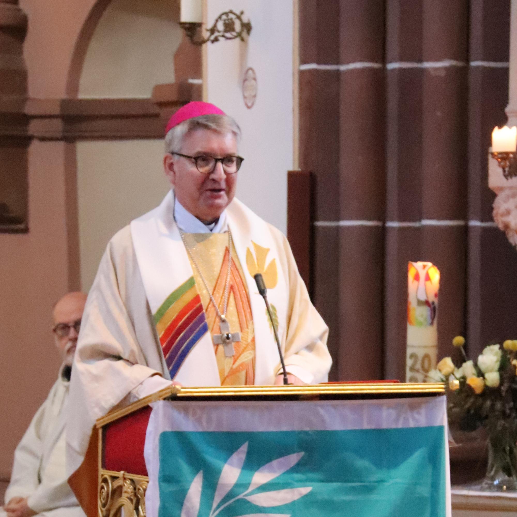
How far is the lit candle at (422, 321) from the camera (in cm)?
643.0
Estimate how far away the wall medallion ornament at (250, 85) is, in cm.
982.8
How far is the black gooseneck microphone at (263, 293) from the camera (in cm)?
526.2
